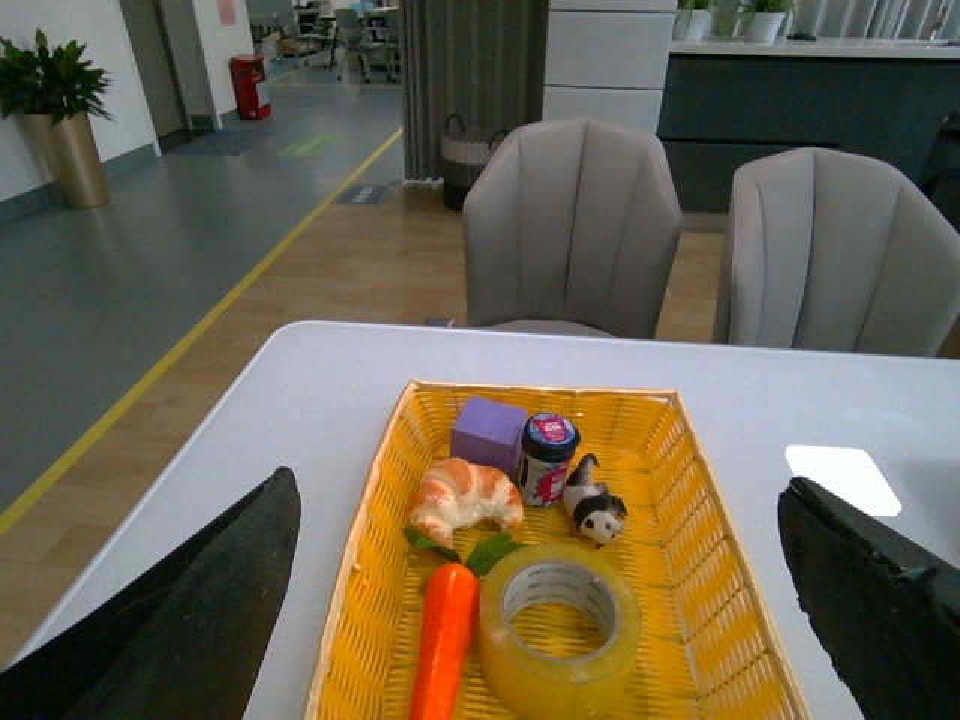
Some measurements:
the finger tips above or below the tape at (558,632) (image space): Above
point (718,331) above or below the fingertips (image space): Above
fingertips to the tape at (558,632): Right by 5.1 cm / down by 32.4 cm / forward by 21.0 cm
